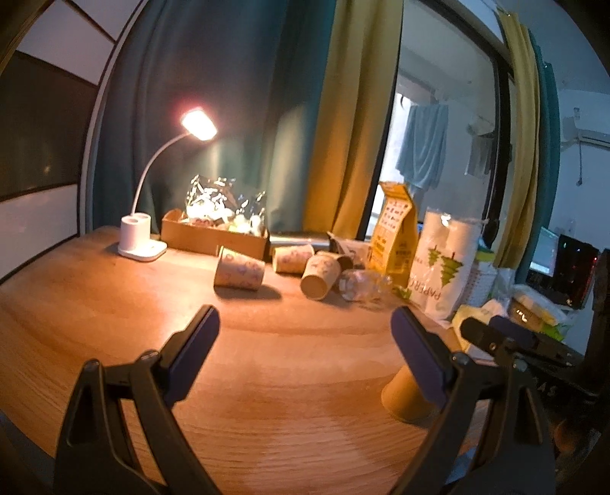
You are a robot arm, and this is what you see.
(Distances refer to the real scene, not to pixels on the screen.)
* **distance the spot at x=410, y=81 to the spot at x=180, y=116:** 77.8 inches
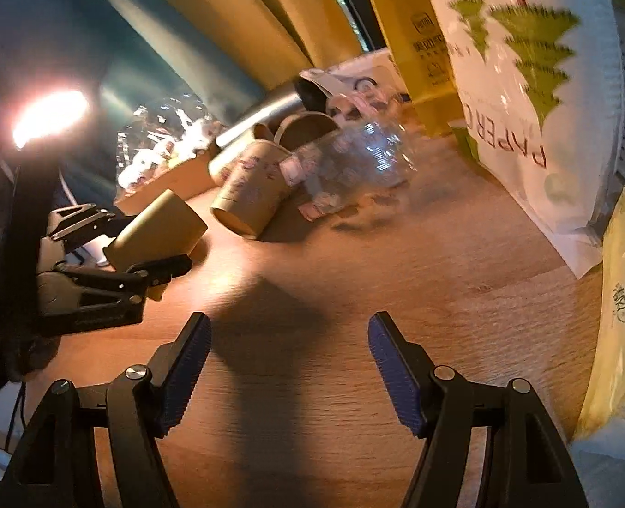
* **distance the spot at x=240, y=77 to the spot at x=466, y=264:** 15.3 inches
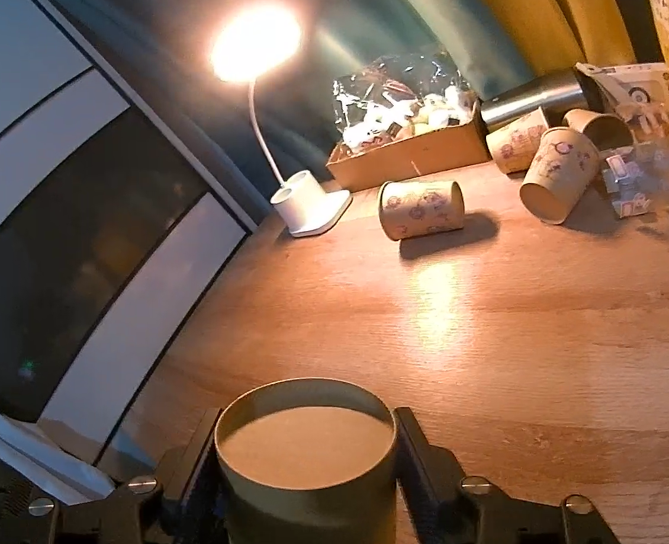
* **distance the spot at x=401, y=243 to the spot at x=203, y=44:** 19.3 inches
